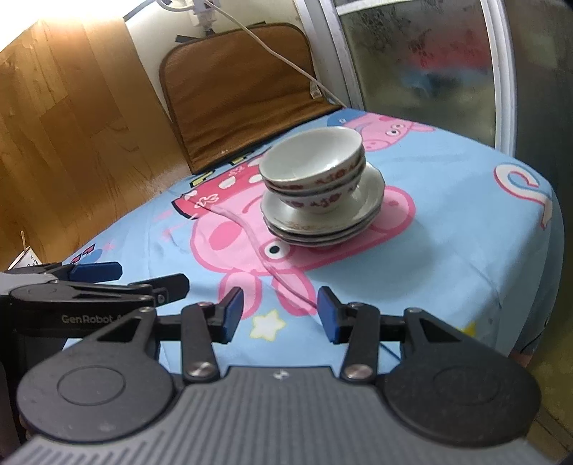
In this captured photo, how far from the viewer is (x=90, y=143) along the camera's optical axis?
1.531 ft

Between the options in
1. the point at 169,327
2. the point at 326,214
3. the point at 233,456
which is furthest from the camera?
the point at 326,214

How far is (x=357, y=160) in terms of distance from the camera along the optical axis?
194mm

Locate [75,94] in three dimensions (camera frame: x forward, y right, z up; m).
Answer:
(0.396, -0.438, 0.294)

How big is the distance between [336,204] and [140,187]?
0.508 meters

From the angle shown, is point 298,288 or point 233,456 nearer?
point 233,456

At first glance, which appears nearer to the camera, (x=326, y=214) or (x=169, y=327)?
(x=169, y=327)

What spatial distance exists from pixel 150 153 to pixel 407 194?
1.757 ft

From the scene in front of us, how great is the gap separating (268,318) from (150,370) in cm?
15.5

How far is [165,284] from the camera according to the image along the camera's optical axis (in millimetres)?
160

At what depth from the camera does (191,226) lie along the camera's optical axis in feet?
1.125

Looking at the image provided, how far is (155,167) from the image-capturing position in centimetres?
56.3

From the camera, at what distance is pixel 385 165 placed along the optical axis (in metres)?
0.304

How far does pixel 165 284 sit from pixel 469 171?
32.7 cm

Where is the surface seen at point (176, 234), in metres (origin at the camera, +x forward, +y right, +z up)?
(0.340, -0.136, -0.006)

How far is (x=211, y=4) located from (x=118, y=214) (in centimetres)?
49.9

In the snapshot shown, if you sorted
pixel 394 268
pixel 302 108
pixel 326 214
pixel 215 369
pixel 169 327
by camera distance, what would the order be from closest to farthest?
pixel 215 369
pixel 169 327
pixel 394 268
pixel 326 214
pixel 302 108

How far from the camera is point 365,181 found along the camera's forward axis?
0.225 metres

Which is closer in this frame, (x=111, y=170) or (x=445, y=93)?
(x=445, y=93)

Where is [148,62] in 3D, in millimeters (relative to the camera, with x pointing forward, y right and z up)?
(448, -284, 364)

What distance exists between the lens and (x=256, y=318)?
0.670 feet

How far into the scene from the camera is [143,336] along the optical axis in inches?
2.70

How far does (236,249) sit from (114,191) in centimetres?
44.6
